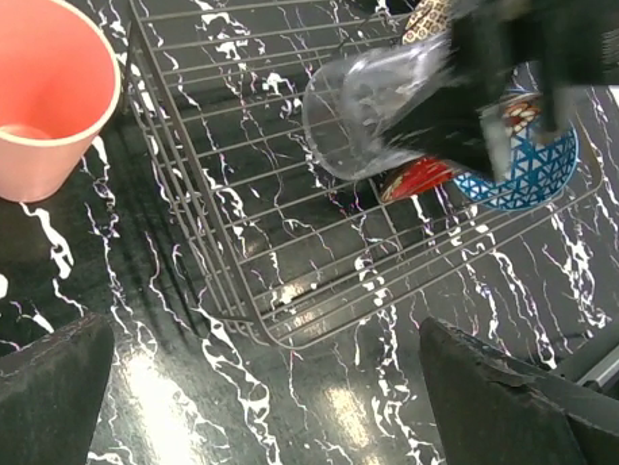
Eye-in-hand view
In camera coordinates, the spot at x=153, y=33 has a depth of 17.7 inches.
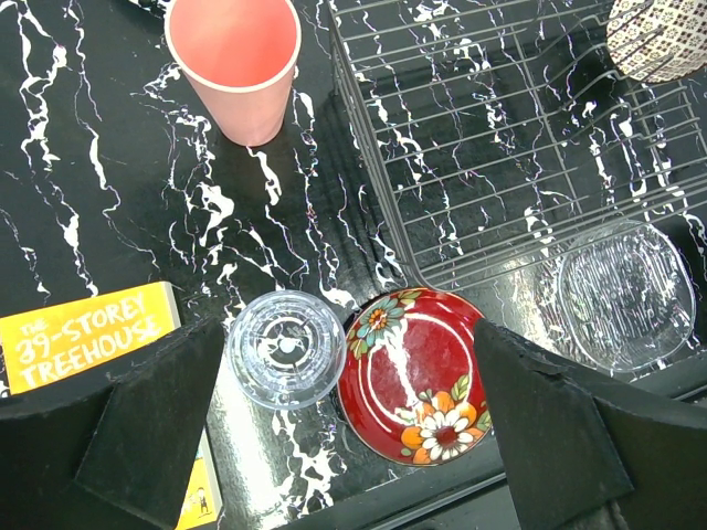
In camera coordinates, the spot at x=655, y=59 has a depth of 16.8 inches.
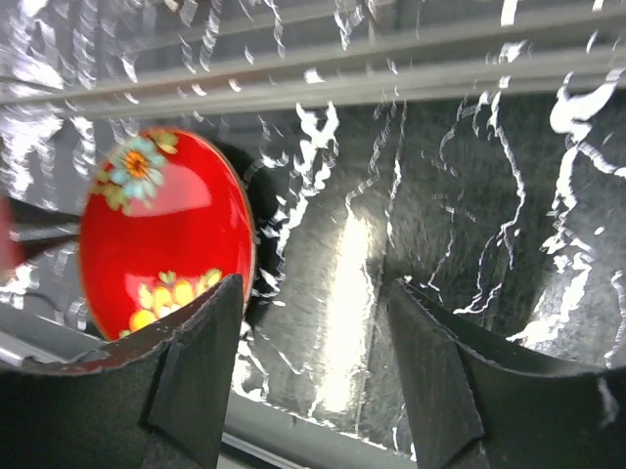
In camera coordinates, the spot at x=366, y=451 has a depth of 8.2 inches.
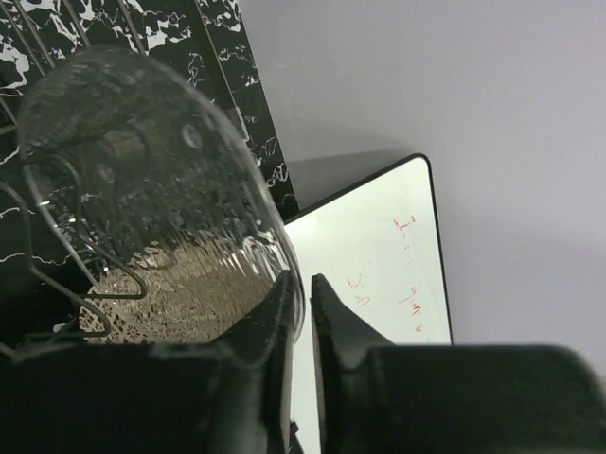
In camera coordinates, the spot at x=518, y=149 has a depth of 17.5 inches.
